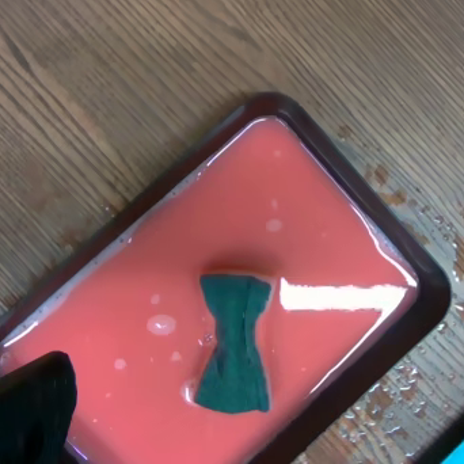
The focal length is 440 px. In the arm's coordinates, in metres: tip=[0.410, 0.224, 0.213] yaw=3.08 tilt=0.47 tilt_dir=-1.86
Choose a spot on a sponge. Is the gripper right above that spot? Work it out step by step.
Sponge: pixel (231, 390)
Going straight down, the gripper lands at: (253, 274)
Gap right in the image ≈ -0.012 m
Gap up in the image ≈ -0.074 m
Image right, in the arm's axes = (cos(yaw), sin(yaw)) = (cos(3.08), sin(3.08)) = (-0.998, 0.062)
Image up, in the arm's axes = (-sin(yaw), cos(yaw)) = (-0.062, -0.998)
Move = gap right · image right + gap up · image up = -0.012 · (-0.998, 0.062) + (-0.074) · (-0.062, -0.998) = (0.017, 0.073) m
Goal = tip + move = (0.410, 0.224) + (0.017, 0.073) = (0.427, 0.297) m
Distance to move = √(0.017² + 0.073²) = 0.075 m
Lined up (within 0.02 m)? 0.075 ≥ 0.02, so no
